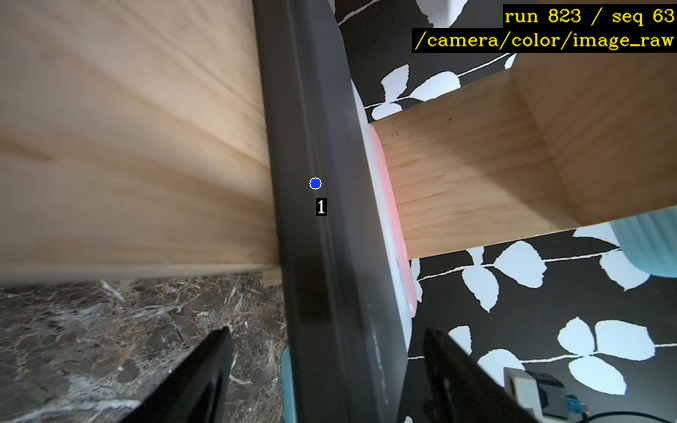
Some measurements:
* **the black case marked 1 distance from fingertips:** 6.1 cm
